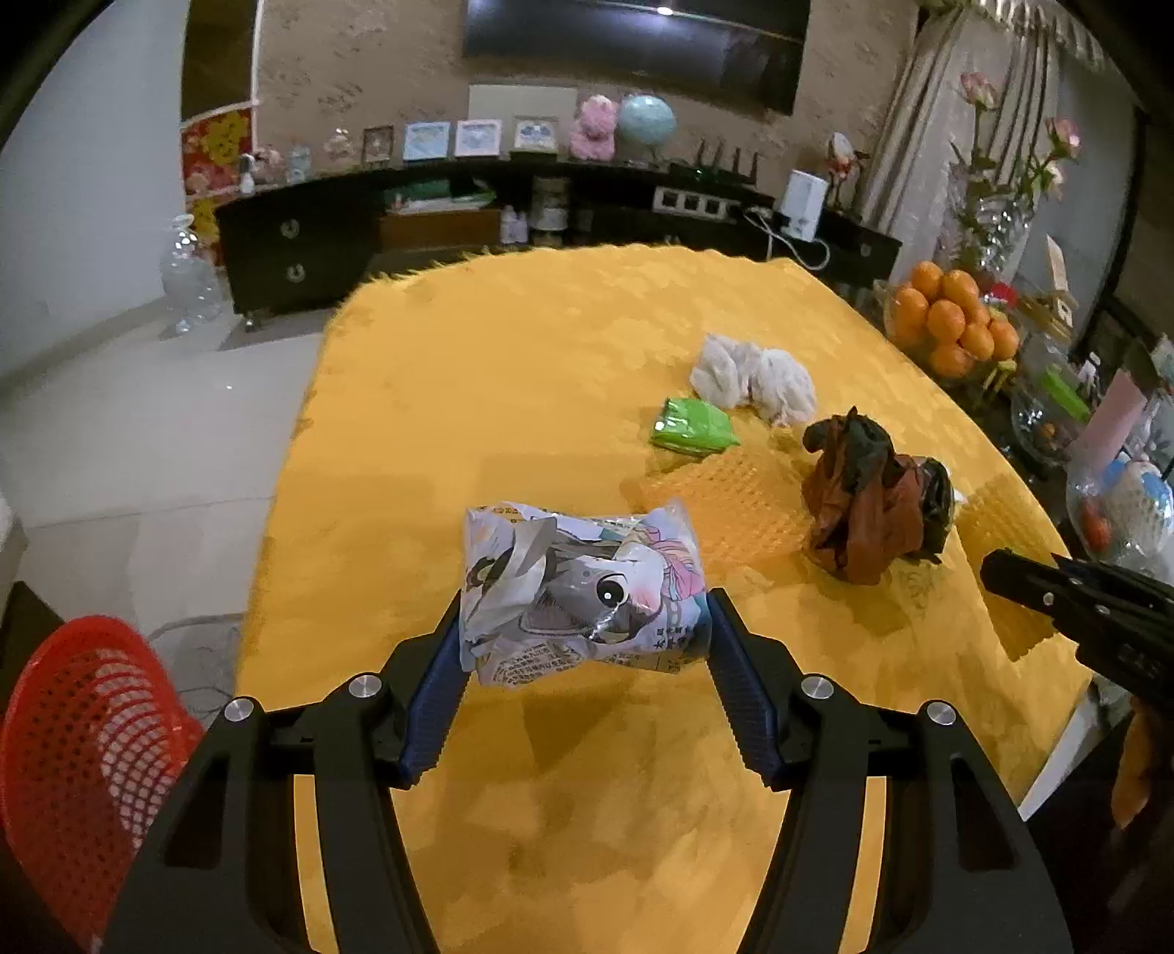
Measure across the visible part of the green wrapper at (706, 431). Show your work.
True size ~ 4.9 cm
Edge pixels: (658, 416), (739, 442)
Apparent size = sqrt((739 - 658)**2 + (442 - 416)**2) = 85 px
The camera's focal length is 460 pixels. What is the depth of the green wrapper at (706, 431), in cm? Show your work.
Distance from the camera = focal length * true size / apparent size = 460 * 4.9 / 85 = 26.5 cm
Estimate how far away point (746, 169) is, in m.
1.26
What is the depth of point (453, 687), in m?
0.09
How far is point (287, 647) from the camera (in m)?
0.15
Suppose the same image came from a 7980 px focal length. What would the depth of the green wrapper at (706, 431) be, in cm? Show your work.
Distance from the camera = focal length * true size / apparent size = 7980 * 4.9 / 85 = 460.0 cm
